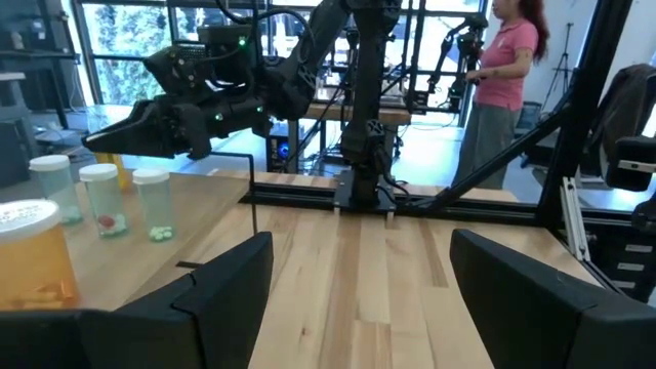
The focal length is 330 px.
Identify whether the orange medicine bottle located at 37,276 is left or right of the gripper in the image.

Left

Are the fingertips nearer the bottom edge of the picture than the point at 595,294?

No

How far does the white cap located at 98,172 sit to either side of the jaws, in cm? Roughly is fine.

Left by 20cm

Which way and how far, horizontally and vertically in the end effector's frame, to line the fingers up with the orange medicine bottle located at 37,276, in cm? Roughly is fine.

Left by 18cm, down by 6cm

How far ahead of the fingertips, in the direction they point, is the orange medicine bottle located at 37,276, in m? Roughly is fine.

0.07m

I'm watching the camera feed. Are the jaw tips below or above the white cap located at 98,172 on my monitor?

Below

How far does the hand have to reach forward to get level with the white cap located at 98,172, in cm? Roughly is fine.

16cm

